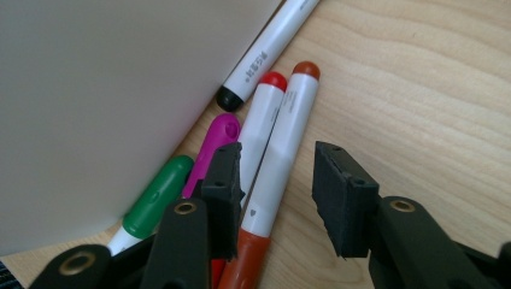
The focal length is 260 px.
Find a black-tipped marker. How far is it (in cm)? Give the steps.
Pixel: (265, 53)
Edge pixels: (254, 42), (275, 58)
Apparent size = sqrt((275 - 254)^2 + (58 - 42)^2) = 26 px
Real size: about 1.4 cm
Depth = focal length * real size / apparent size = 260 * 1.4 / 26 = 14.0 cm
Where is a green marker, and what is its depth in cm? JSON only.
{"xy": [156, 196], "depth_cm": 13.1}
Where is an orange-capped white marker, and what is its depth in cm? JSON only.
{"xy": [293, 123], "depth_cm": 12.6}
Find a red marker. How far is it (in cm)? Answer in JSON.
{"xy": [263, 114], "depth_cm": 12.9}
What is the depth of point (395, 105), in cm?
13.2
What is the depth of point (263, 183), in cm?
12.3
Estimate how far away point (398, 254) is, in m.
0.055
